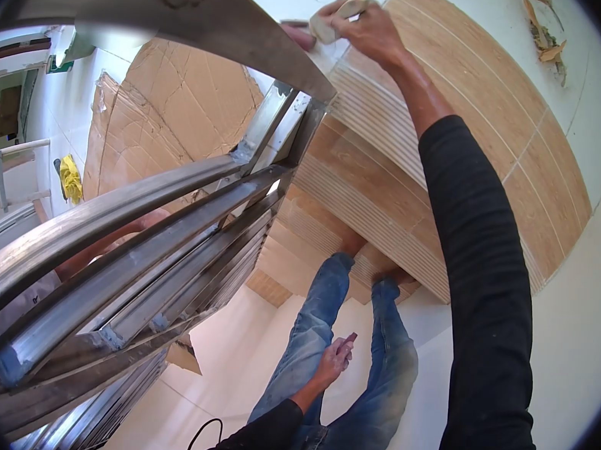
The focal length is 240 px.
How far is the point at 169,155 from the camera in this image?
52.8 cm

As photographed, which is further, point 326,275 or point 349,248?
point 349,248

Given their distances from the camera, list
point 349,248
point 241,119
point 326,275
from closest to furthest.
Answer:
point 241,119 < point 326,275 < point 349,248

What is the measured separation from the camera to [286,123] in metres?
0.43

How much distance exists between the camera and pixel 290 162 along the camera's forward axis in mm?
563

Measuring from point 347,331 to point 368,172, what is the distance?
0.95 meters

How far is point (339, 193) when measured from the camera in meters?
0.68

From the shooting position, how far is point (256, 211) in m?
0.58

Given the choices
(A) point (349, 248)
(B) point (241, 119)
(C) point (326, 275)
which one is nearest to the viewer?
(B) point (241, 119)

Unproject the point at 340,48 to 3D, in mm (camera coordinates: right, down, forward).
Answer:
(79, -332, 344)

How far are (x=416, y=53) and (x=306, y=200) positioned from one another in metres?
0.70

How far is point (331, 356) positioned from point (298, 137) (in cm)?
51.9

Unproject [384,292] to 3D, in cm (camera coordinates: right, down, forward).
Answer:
(33.1, 26.4, 85.4)

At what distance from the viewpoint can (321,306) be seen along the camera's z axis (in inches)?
27.35

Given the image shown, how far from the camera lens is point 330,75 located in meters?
0.37

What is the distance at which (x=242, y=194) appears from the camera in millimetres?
326

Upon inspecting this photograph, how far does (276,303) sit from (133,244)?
433.6 centimetres

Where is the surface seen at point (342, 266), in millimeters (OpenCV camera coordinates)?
(155, 154, 843)

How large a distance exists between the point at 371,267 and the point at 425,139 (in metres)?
0.85

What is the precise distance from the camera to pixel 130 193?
0.537 feet

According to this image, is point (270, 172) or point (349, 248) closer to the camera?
point (270, 172)

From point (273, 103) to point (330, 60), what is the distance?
0.17 metres
